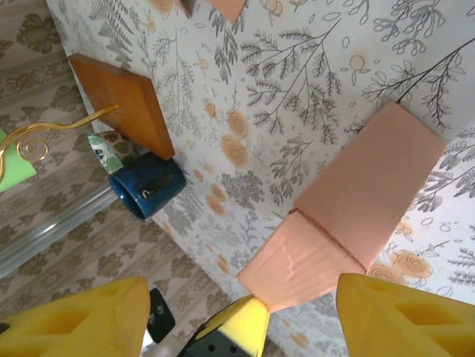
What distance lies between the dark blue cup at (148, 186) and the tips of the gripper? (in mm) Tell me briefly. The gap is 341 mm.
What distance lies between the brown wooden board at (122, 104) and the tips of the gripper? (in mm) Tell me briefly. The gap is 393 mm.
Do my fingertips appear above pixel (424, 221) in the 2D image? No.
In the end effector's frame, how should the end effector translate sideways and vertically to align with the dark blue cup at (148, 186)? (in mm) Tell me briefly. Move 127 mm left and 111 mm down.
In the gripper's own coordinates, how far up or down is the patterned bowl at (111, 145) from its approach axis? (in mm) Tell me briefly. The gripper should go 80 mm down.
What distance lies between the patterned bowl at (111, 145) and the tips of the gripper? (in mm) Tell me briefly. The gap is 445 mm.
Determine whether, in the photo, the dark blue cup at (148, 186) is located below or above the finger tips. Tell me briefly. In the photo, the dark blue cup at (148, 186) is above the finger tips.
